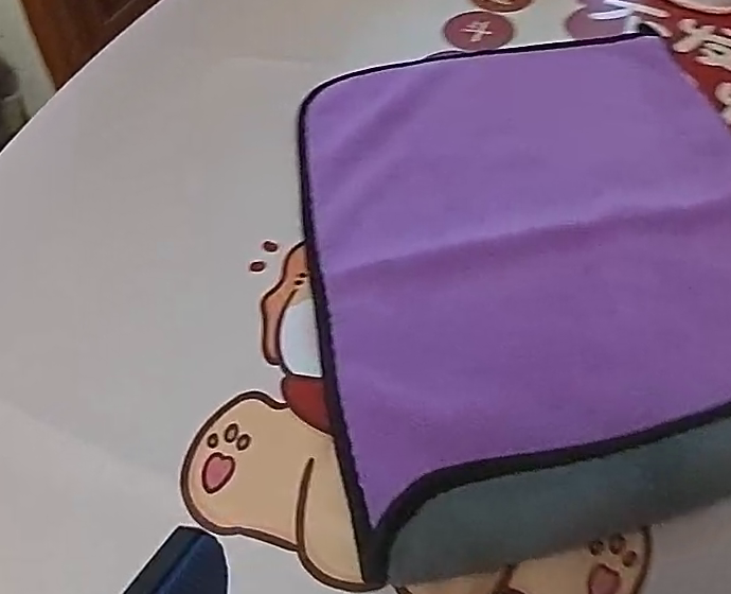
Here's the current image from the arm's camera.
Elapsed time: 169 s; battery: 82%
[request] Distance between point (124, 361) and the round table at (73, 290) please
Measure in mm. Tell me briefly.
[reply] roughly 68 mm
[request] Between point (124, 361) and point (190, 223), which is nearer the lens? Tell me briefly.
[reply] Point (124, 361) is closer.
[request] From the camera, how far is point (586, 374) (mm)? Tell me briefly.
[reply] Approximately 289 mm.
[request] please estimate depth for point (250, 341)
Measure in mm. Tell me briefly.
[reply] I'd say 325 mm.
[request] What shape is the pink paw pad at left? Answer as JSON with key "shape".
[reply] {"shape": "heart"}
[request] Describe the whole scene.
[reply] A purple cloth with black edging covers much of a white, curved-edge table, and its near edge is folded to show a grey side. Parts of a printed cartoon animal with tan paws stick out from under it, and red printing shows at the top right. A dark blue object pokes in at the bottom left.
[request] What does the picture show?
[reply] A purple cloth with dark edging and a grey underside lies on a white table printed with a cartoon animal.
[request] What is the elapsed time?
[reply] 169 seconds
